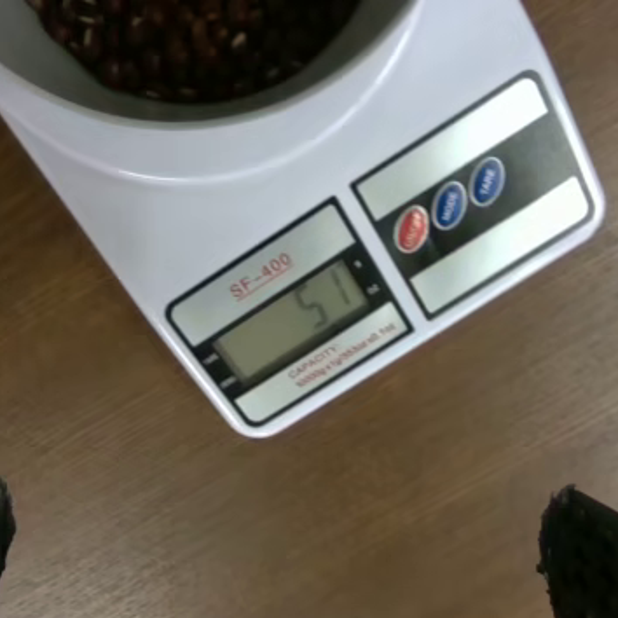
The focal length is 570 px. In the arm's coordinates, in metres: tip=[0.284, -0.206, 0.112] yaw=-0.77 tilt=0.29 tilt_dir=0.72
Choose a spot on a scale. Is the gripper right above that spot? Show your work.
Scale: pixel (315, 215)
Where the gripper would land: (278, 361)
Offset right in the picture ≈ 0.011 m
Offset up in the picture ≈ 0.050 m
Picture right, in the arm's axes = (cos(yaw), sin(yaw)) = (cos(-0.77), sin(-0.77)) = (0.718, -0.696)
Picture up, in the arm's axes = (-sin(yaw), cos(yaw)) = (0.696, 0.718)
Move = offset right · picture right + offset up · picture up = 0.011 · (0.718, -0.696) + 0.050 · (0.696, 0.718) = (0.043, 0.028) m
Target = tip + move = (0.284, -0.206) + (0.043, 0.028) = (0.327, -0.178) m
Distance to move = √(0.043² + 0.028²) = 0.051 m
Lined up (within 0.02 m)? 0.051 ≥ 0.02, so no
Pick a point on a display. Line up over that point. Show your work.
Display: pixel (327, 297)
Where the gripper would land: (278, 361)
Offset right in the picture ≈ 0.017 m
Offset up in the picture ≈ 0.023 m
Picture right, in the arm's axes = (cos(yaw), sin(yaw)) = (cos(-0.77), sin(-0.77)) = (0.718, -0.696)
Picture up, in the arm's axes = (-sin(yaw), cos(yaw)) = (0.696, 0.718)
Move = offset right · picture right + offset up · picture up = 0.017 · (0.718, -0.696) + 0.023 · (0.696, 0.718) = (0.028, 0.005) m
Target = tip + move = (0.284, -0.206) + (0.028, 0.005) = (0.312, -0.201) m
Distance to move = √(0.028² + 0.005²) = 0.028 m
Lined up to begin with (within 0.02 m)? 0.028 ≥ 0.02, so no
